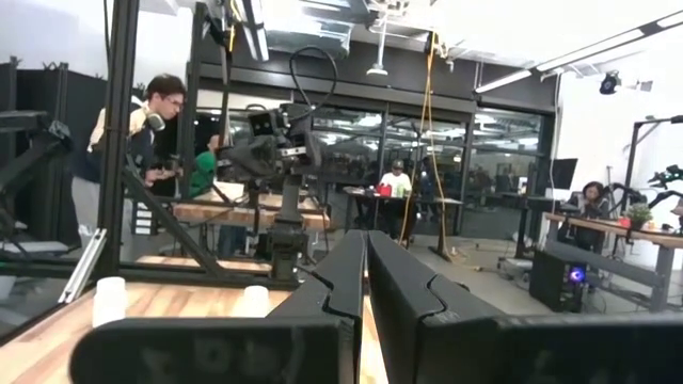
farther from lens, the surface at x=664, y=126 or the surface at x=128, y=287	The surface at x=664, y=126
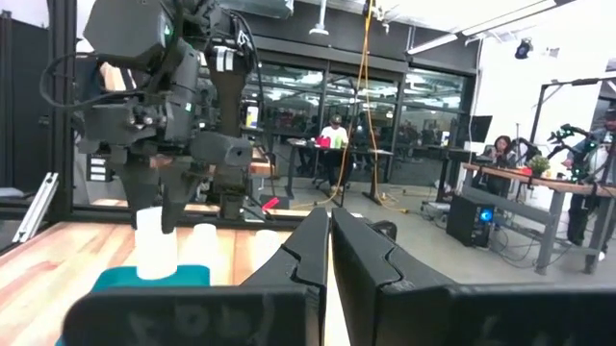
farther from lens, the surface at x=489, y=193 or the surface at x=78, y=40	The surface at x=489, y=193
